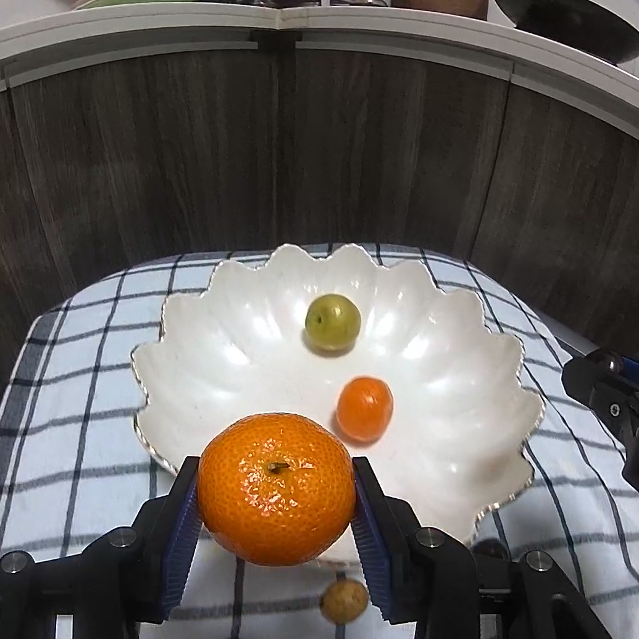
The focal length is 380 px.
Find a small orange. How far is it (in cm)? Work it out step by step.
Pixel: (364, 406)
Endpoints: (356, 445), (371, 377)
Apparent size = √((371 - 356)² + (445 - 377)²) = 70 px
Physical size ≈ 4.9 cm
Depth = focal length × physical size / apparent size = 380 × 4.9 / 70 = 26.6 cm
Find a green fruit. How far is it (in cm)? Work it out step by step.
Pixel: (332, 322)
Endpoints: (329, 355), (336, 294)
Apparent size = √((336 - 329)² + (355 - 294)²) = 61 px
Physical size ≈ 5.2 cm
Depth = focal length × physical size / apparent size = 380 × 5.2 / 61 = 32.4 cm
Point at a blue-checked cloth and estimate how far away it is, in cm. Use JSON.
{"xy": [63, 443], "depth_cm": 26.6}
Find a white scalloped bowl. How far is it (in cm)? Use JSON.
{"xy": [477, 443], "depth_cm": 24.5}
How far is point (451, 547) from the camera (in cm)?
6.7
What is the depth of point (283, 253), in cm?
33.7
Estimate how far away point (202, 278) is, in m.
0.421
